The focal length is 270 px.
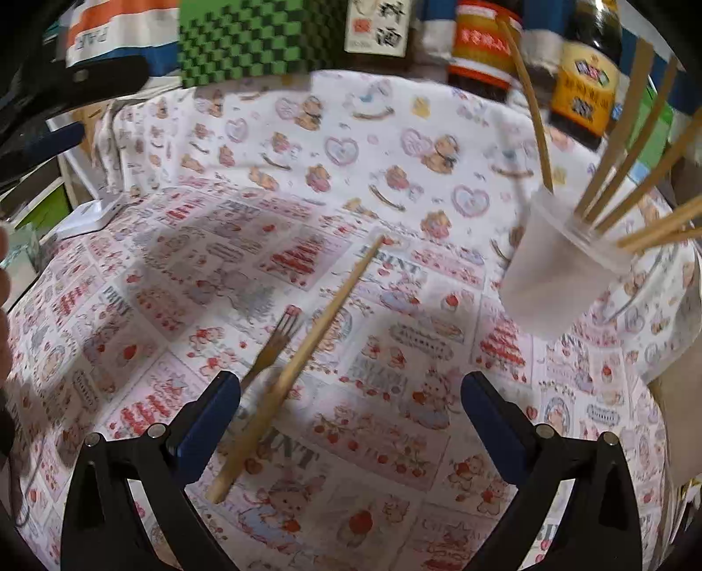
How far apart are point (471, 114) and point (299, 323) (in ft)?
0.691

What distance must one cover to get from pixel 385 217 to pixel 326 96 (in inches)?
5.42

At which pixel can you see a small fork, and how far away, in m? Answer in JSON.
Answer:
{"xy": [272, 347], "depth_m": 0.158}

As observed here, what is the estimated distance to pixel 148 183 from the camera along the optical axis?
378 mm

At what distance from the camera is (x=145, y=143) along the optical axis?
31.1 cm

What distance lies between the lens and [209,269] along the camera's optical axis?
0.653ft

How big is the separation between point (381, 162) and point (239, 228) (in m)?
0.150

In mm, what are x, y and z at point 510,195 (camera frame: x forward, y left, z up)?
(200, -143, 90)

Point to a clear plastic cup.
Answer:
[557,268]

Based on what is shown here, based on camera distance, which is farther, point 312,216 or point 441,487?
point 312,216

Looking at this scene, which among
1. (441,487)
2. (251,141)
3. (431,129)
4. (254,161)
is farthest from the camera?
(254,161)

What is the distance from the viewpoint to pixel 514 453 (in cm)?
6.0

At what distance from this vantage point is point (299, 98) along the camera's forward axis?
0.206 metres

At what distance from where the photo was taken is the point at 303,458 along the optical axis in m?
0.115

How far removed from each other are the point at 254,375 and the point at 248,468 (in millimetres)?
54

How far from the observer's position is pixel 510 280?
0.199 meters

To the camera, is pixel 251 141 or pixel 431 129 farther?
pixel 251 141

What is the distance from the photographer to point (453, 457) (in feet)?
0.391

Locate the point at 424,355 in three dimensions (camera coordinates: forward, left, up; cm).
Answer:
(16.5, -4.7, -3.8)
